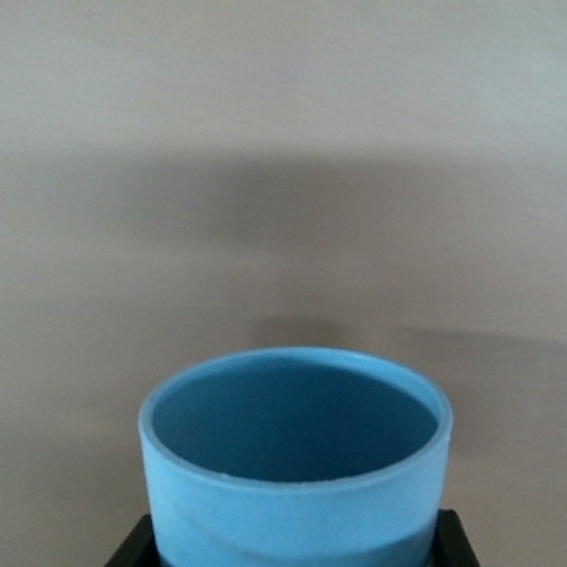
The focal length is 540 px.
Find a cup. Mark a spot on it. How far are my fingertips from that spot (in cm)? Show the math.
Where the fingertips would meet: pixel (300, 528), depth ≈ 16.4 cm
Cup: pixel (296, 459), depth ≈ 17.2 cm
Ahead = object depth - fingertip depth = 17.2 - 16.4 = 0.8 cm
Right of the fingertips ≈ -0.2 cm
Down from the fingertips ≈ -1.9 cm
Straight-line distance = sqrt(ahead^2 + right^2 + down^2) = sqrt(0.8^2 + (-0.2)^2 + (-1.9)^2) = 2.1 cm
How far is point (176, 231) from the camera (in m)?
0.208
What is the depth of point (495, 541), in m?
0.232
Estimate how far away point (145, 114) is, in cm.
19.5
